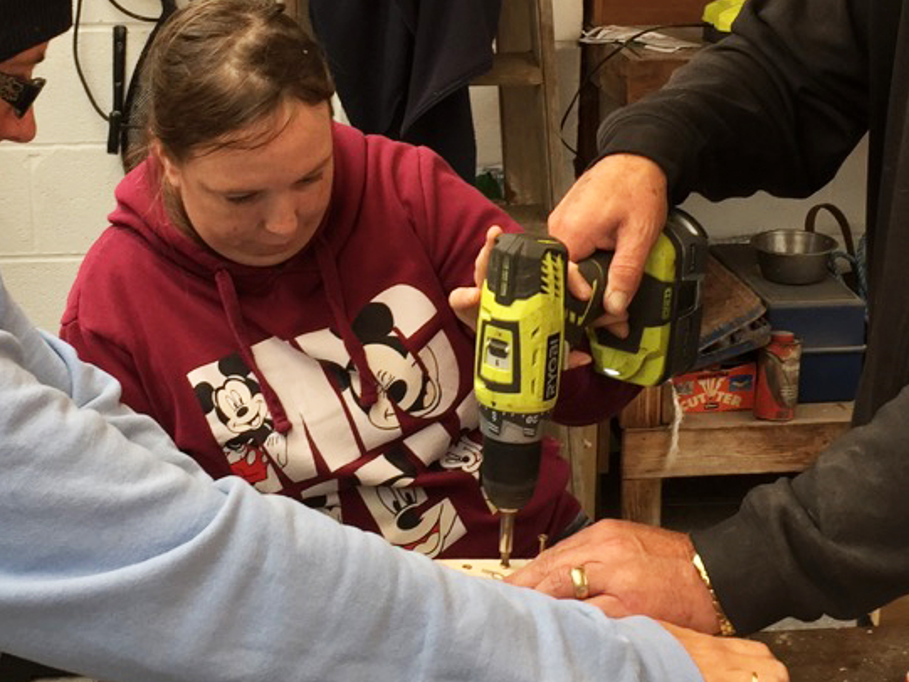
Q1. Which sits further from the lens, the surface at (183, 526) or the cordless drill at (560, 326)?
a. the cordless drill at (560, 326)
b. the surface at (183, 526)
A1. a

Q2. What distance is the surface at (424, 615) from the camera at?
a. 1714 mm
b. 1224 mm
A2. b

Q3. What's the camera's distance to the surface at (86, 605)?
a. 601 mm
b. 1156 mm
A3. b

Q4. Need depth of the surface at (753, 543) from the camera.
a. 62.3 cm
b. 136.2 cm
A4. b

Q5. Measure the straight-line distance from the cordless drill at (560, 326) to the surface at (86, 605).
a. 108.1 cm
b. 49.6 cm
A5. b

